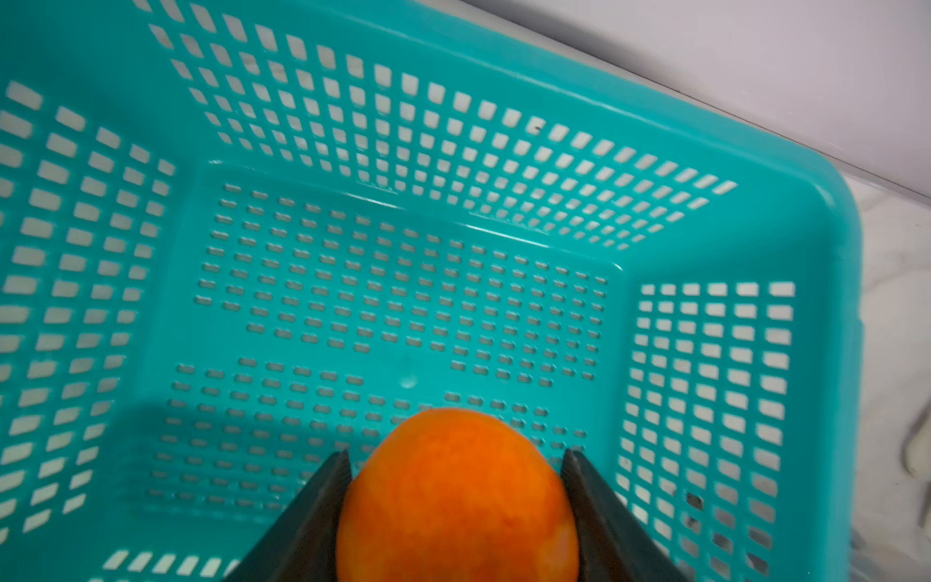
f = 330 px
The orange ball at pixel x=457, y=509, compared to the teal basket at pixel x=826, y=241, appears on the left side in the image.
Camera depth of the teal basket at pixel x=826, y=241 relative to the orange ball at pixel x=457, y=509: farther.
In this shot, the vertical image direction of the orange ball at pixel x=457, y=509 with respect to the teal basket at pixel x=826, y=241 is down.
